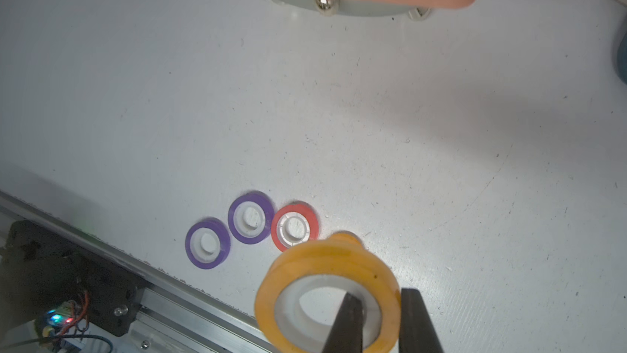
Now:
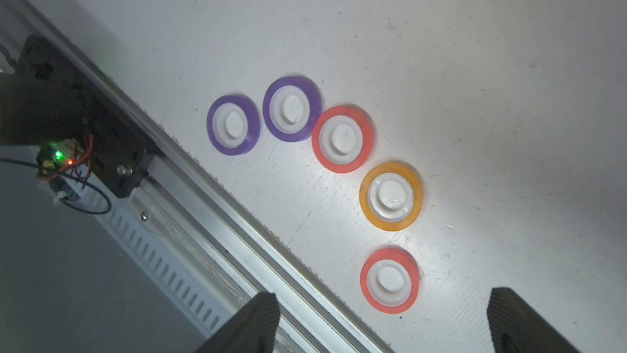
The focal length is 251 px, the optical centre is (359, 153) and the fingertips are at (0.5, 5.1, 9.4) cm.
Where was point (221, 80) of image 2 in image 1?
[191, 211]
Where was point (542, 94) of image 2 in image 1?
[419, 158]
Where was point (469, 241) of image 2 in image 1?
[405, 273]
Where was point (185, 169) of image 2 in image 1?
[174, 291]
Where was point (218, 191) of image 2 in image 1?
[206, 300]
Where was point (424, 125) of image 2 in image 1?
[350, 200]
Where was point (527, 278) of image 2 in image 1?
[452, 286]
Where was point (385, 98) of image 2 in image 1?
[318, 190]
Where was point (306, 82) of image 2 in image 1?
[258, 194]
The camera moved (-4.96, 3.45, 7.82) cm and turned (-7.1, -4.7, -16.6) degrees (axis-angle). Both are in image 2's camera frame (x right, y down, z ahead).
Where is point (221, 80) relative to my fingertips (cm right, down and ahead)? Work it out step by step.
In image 1: (191, 211)
Lens distortion: small, but non-square pixels can throw off triangulation
Depth by eye ≈ 23.9 cm
Right of the camera ≈ -13.3 cm
Down from the camera ≈ -6.5 cm
Offset = (right, down, depth) - fingertips = (-13.3, -6.5, 23.9) - (0.5, 5.1, 9.4) = (-13.8, -11.6, 14.5) cm
Between the fingers? no
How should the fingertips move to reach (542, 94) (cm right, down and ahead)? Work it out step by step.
In image 1: (419, 158)
Lens distortion: small
With the camera's turn undone = (419, 158) rotated by (7.1, 4.7, 16.6) degrees = (442, 147)
Parallax in x = 442 - 542 = -100 px
Pixels from centre = 442 - 359 = 83 px
Depth = (focal length · move right - pixels from centre · move ahead) / parallax = (251 · (-4.96) - 83 · 7.82) / (-100) = (-1244.96 - 649.06) / (-100) = -1894.02 / (-100) = 18.9 cm
Right of the camera ≈ 13.7 cm
Down from the camera ≈ -4.1 cm
Offset = (right, down, depth) - fingertips = (13.7, -4.1, 18.9) - (0.5, 5.1, 9.4) = (13.2, -9.2, 9.5) cm
Between the fingers? no
